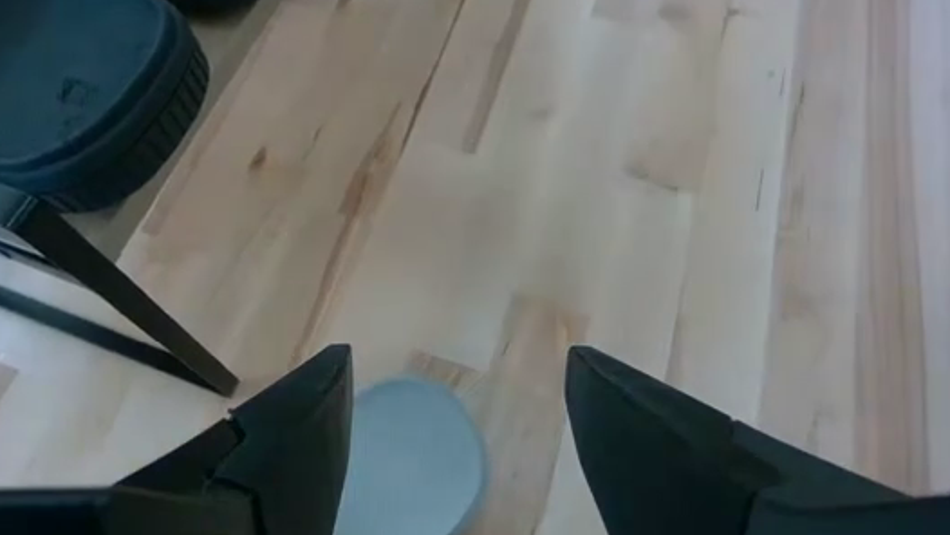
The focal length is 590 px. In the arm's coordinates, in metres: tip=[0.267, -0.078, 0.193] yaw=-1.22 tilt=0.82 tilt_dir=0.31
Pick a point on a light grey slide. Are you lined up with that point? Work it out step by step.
Light grey slide: at (403, 478)
Where the gripper would land if it went straight down: (418, 481)
Error right in the image ≈ -0.007 m
Error up in the image ≈ 0.001 m
Image right, in the arm's axes = (cos(yaw), sin(yaw)) = (cos(-1.22), sin(-1.22)) = (0.344, -0.939)
Image up, in the arm's axes = (-sin(yaw), cos(yaw)) = (0.939, 0.344)
Move = error right × image right + error up × image up = -0.007 × (0.344, -0.939) + 0.001 × (0.939, 0.344) = (-0.001, 0.007) m
Goal = tip + move = (0.267, -0.078) + (-0.001, 0.007) = (0.266, -0.071) m
Length of the move = √((-0.001)² + 0.007²) = 0.007 m
Lined up (within 0.02 m)? 0.007 < 0.02, so yes
